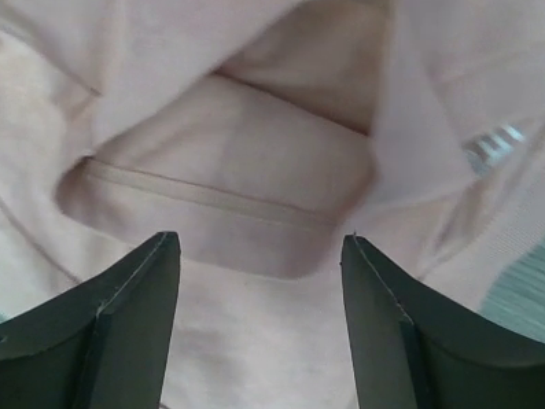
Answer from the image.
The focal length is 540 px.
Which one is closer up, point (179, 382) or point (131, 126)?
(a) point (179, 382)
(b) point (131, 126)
b
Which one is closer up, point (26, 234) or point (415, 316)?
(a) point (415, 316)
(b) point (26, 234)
a
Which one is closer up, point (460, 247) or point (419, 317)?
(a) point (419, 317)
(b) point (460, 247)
a
